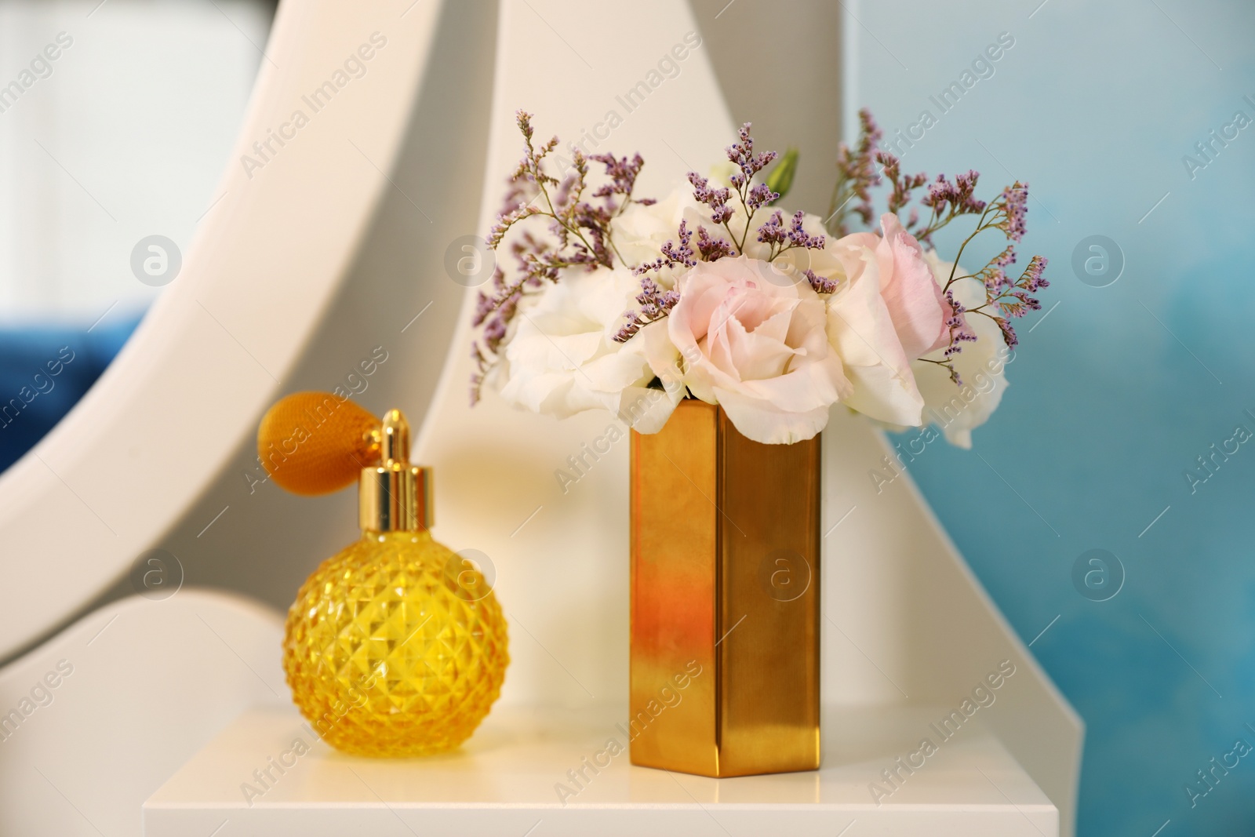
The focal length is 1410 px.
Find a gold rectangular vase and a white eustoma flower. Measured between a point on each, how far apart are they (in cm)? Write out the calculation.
Gold rectangular vase: pixel (723, 600), depth: about 54.8 cm
White eustoma flower: pixel (966, 363), depth: about 56.3 cm
Offset in the image plane: about 13.5 cm
Depth offset = 56.3 - 54.8 = 1.5 cm
Total distance = sqrt(offset in the image plane^2 + depth offset^2) = sqrt(13.5^2 + 1.5^2) = 13.6 cm
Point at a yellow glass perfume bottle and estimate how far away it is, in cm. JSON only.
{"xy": [389, 614], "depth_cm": 57.8}
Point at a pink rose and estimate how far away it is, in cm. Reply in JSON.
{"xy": [756, 349], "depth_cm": 50.4}
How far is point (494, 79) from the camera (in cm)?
68.2
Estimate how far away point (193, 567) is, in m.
0.683
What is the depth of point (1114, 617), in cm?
68.6
